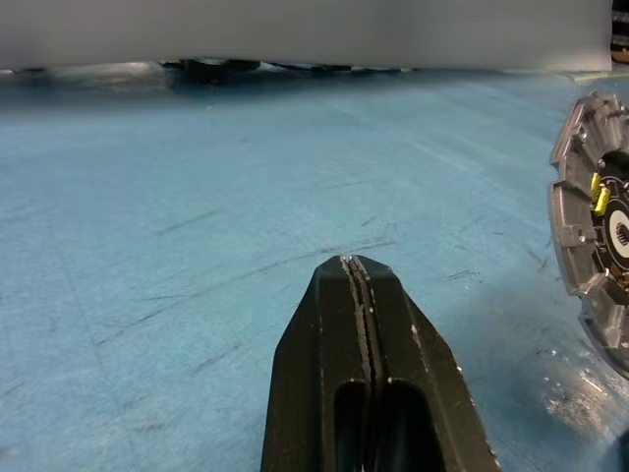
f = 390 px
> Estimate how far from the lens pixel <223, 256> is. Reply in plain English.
From the viewpoint of this photo, pixel <223, 256> is 19.9 centimetres away.
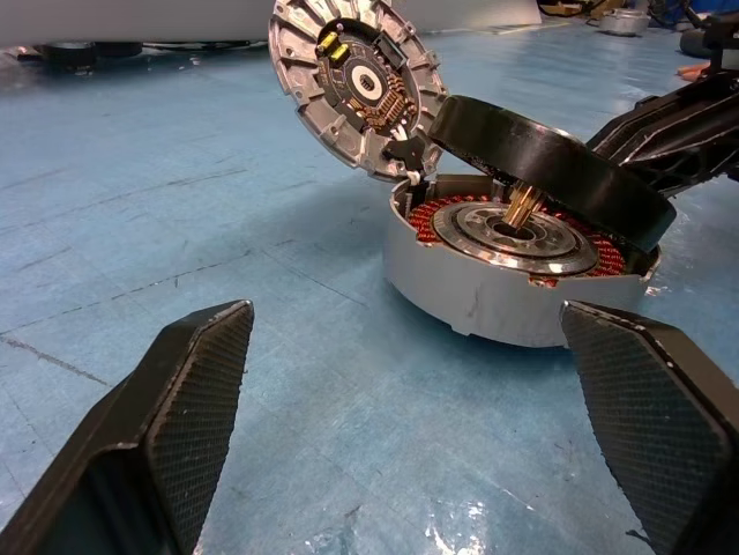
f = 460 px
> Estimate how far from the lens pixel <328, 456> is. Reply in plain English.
From the viewpoint of this photo, pixel <328, 456> is 12.1 centimetres away.
